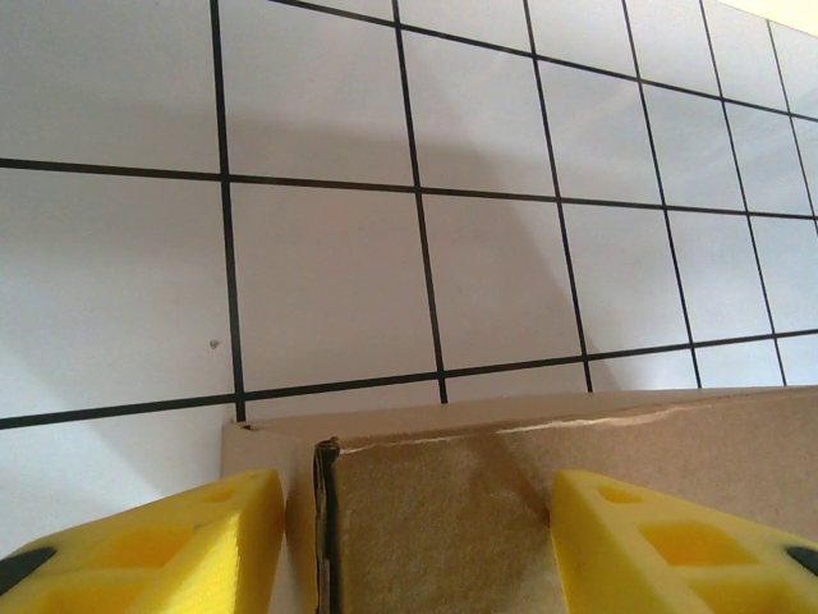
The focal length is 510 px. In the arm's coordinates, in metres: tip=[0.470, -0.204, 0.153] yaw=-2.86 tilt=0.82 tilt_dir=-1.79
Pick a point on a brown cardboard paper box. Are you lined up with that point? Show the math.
Brown cardboard paper box: pixel (432, 525)
Spot straight below the gripper: (414, 494)
Gap right in the picture ≈ -0.003 m
Gap up in the picture ≈ -0.004 m
Picture right, in the arm's axes = (cos(yaw), sin(yaw)) = (cos(-2.86), sin(-2.86)) = (-0.961, -0.278)
Picture up, in the arm's axes = (-sin(yaw), cos(yaw)) = (0.278, -0.961)
Move = gap right × picture right + gap up × picture up = -0.003 × (-0.961, -0.278) + (-0.004) × (0.278, -0.961) = (0.002, 0.005) m
Goal = tip + move = (0.470, -0.204) + (0.002, 0.005) = (0.472, -0.199) m
Distance to move = √(0.002² + 0.005²) = 0.005 m
Lined up (within 0.02 m)? 0.005 < 0.02, so yes
